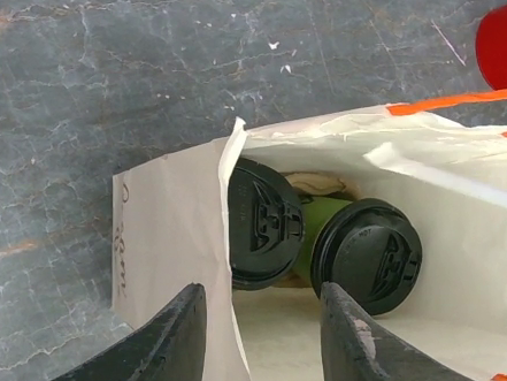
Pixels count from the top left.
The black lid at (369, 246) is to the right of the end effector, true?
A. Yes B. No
A
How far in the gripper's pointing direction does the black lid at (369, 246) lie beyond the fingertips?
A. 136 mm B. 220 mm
A
